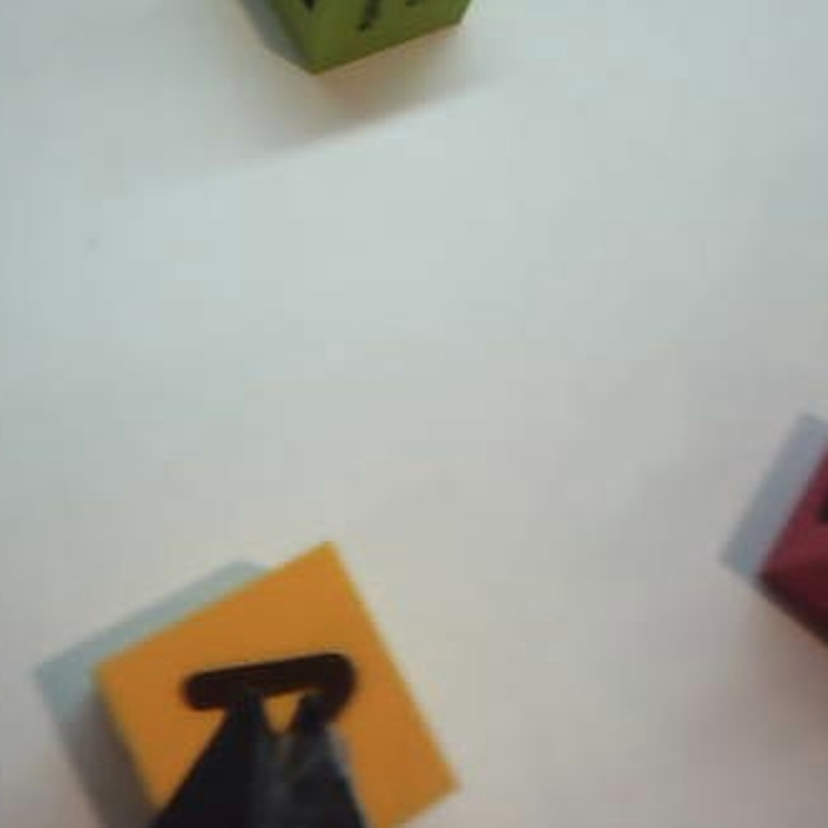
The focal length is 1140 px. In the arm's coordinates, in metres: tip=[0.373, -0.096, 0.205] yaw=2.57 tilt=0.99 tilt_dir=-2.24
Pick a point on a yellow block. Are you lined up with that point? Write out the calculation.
Yellow block: at (300, 607)
Going straight down, the gripper lands at: (218, 820)
Error right in the picture: about 0.010 m
Error up in the picture: about 0.034 m
Picture right, in the arm's axes = (cos(yaw), sin(yaw)) = (cos(2.57), sin(2.57)) = (-0.841, 0.541)
Picture up, in the arm's axes = (-sin(yaw), cos(yaw)) = (-0.541, -0.841)
Move = error right * picture right + error up * picture up = 0.010 * (-0.841, 0.541) + 0.034 * (-0.541, -0.841) = (-0.027, -0.023) m
Goal = tip + move = (0.373, -0.096) + (-0.027, -0.023) = (0.346, -0.119) m
Length of the move = sqrt((-0.027)^2 + (-0.023)^2) = 0.035 m
Lined up (within 0.02 m)? 0.035 >= 0.02, so no
